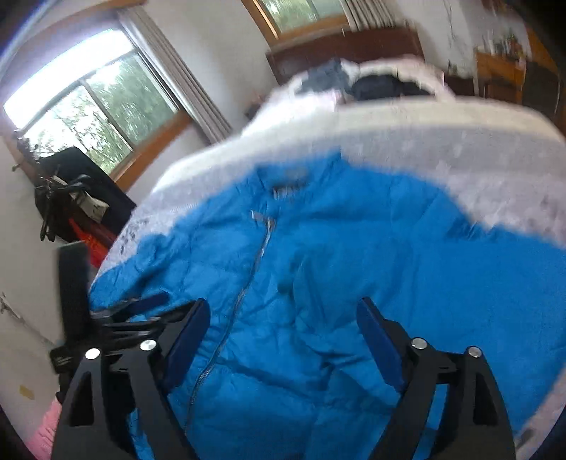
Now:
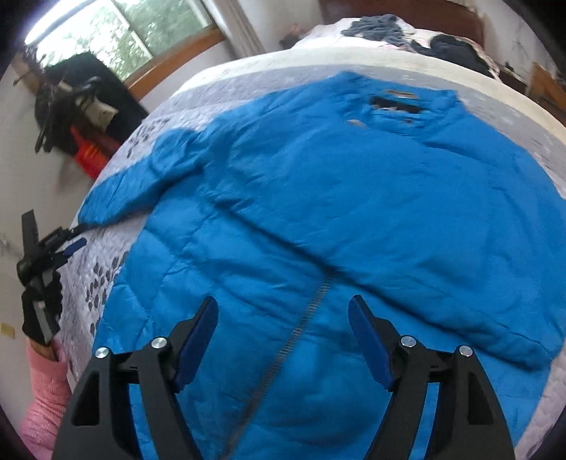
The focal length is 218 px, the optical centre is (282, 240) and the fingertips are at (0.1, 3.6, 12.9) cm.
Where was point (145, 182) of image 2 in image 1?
[134, 278]
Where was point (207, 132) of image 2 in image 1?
[168, 238]
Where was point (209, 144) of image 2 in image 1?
[168, 249]
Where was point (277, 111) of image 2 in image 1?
[210, 218]
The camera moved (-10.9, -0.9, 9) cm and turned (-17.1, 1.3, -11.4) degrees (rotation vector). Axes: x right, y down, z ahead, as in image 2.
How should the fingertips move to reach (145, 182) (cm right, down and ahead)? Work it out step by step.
Same point in image 1: (134, 278)
Lens distortion: too large to triangulate
Depth ≈ 26.4 cm
Right of the camera ≈ -19.9 cm
Down from the camera ≈ -8.4 cm
Offset = (right, down, depth) - fingertips = (-19.9, -8.4, 26.4) - (0.1, 3.6, 12.9) = (-20.0, -12.0, 13.5) cm
Between the fingers? no
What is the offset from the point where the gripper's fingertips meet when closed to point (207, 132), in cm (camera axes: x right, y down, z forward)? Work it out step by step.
Same point in image 1: (168, 238)
Lens distortion: too large to triangulate
Depth ≈ 25.6 cm
Right of the camera ≈ -10.2 cm
Down from the camera ≈ -14.6 cm
Offset = (right, down, depth) - fingertips = (-10.2, -14.6, 25.6) - (0.1, 3.6, 12.9) = (-10.3, -18.2, 12.7) cm
Between the fingers? no
